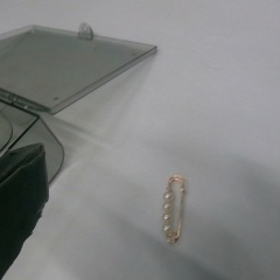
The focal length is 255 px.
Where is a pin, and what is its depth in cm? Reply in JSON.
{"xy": [174, 207], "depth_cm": 14.3}
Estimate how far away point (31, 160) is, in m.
0.08
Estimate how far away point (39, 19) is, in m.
0.33
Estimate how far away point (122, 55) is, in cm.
24.0
